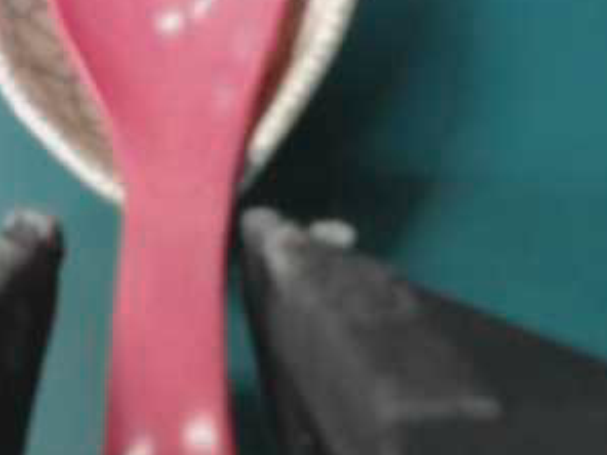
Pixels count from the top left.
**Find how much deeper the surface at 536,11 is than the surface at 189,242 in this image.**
approx. 4.5 cm

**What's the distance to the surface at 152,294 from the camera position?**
approx. 17.0 cm

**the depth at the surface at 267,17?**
approx. 19.5 cm

